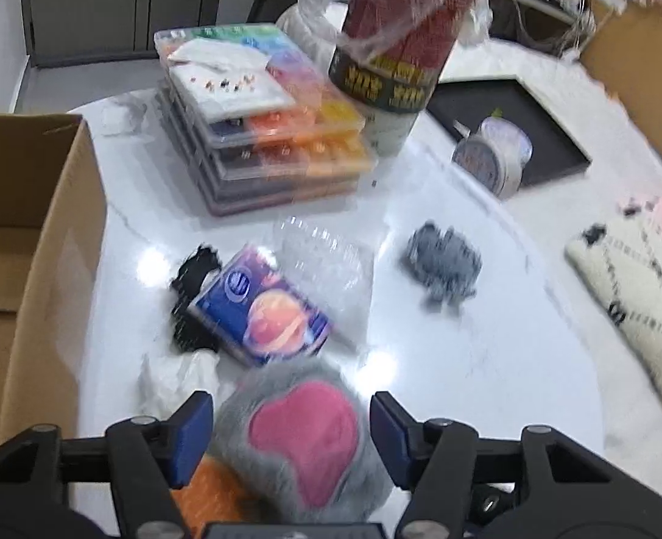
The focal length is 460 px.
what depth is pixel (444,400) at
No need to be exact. about 29 cm
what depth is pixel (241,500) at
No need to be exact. about 19 cm
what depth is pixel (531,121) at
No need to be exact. about 113 cm
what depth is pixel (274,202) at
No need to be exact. about 35 cm
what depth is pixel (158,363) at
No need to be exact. about 22 cm
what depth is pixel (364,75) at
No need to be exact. about 36 cm
